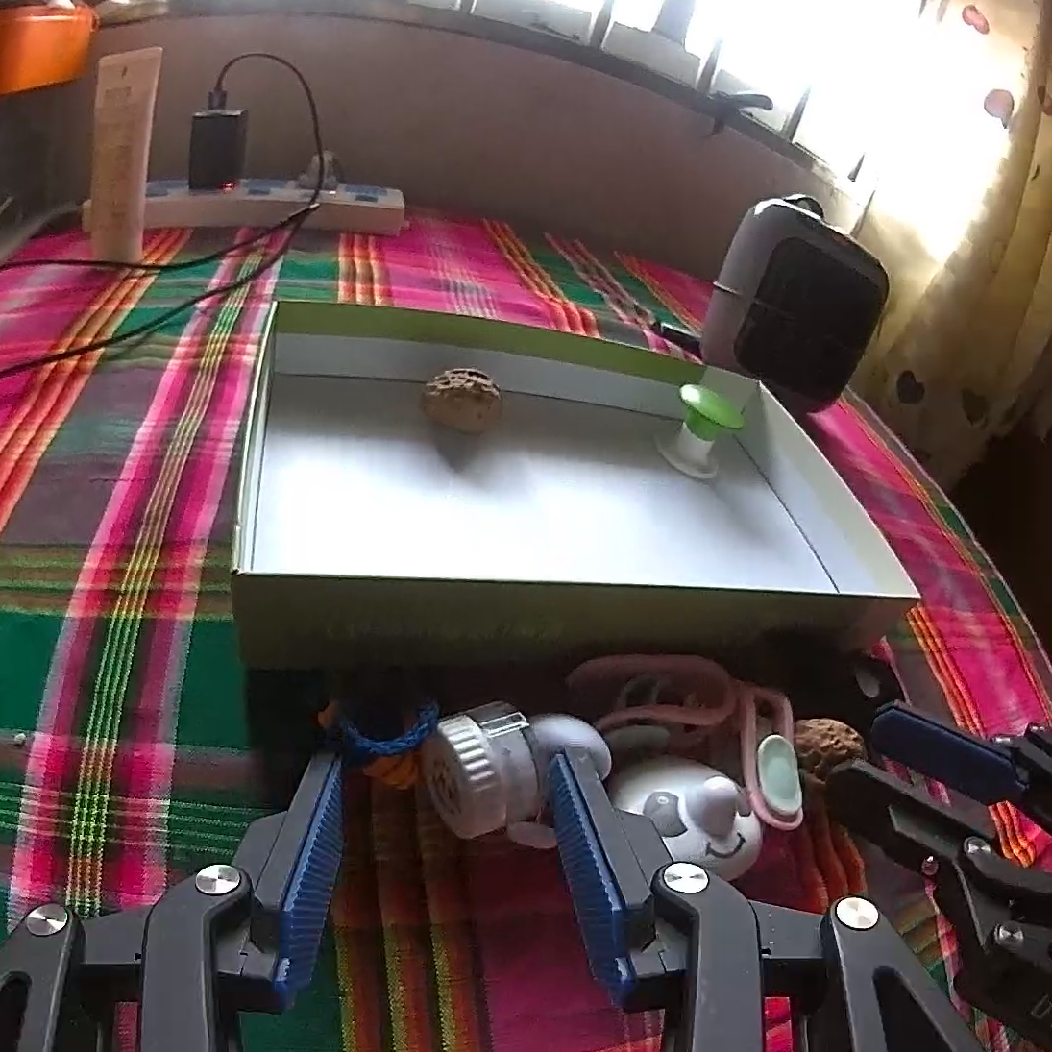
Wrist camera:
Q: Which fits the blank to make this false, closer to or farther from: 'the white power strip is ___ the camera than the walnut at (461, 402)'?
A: Closer to.
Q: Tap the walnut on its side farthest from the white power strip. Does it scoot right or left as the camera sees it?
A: Left.
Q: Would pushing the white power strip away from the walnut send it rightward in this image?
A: No.
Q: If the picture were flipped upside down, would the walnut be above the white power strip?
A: Yes.
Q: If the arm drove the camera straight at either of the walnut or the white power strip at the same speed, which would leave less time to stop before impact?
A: The walnut.
